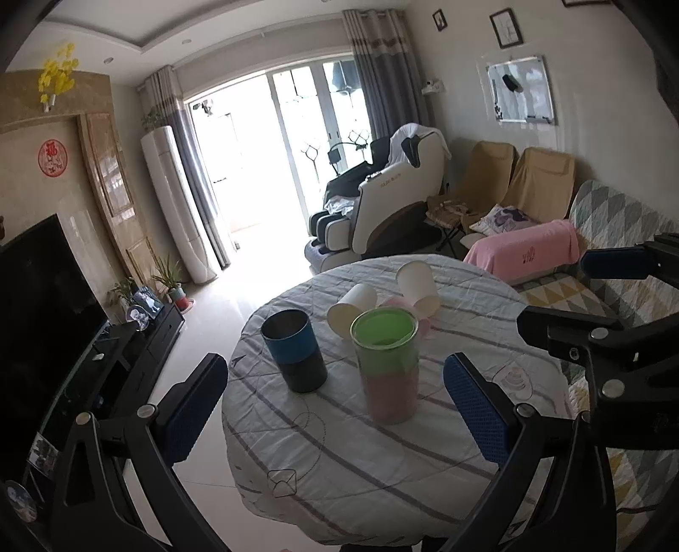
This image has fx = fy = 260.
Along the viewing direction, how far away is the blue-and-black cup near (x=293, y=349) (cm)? 30.7 cm
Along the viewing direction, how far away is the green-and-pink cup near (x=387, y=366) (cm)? 23.3 cm
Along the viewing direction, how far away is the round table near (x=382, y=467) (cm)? 22.7 cm
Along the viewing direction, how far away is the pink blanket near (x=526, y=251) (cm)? 82.6 cm
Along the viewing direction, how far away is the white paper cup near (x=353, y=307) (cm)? 39.4 cm
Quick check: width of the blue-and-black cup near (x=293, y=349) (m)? 0.061 m
